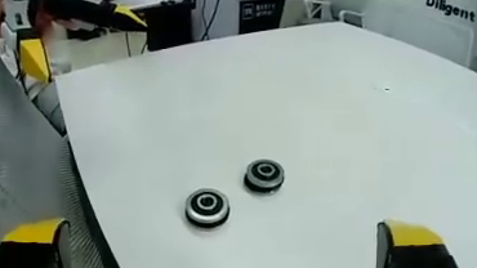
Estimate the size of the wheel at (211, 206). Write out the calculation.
Real span ≈ 4.1 cm
Edges: (186, 213), (228, 203)
Span in pixels = √((228 - 186)² + (213 - 203)²) = 43 px
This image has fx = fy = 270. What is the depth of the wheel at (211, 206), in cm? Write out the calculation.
Depth = focal length · real span / span in pixels = 270 · 4.1 / 43 = 25.7 cm
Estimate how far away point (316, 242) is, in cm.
22.3
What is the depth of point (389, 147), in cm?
34.8
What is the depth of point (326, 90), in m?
0.514
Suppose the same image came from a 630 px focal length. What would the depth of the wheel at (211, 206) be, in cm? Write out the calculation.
Depth = focal length · real span / span in pixels = 630 · 4.1 / 43 = 60.1 cm
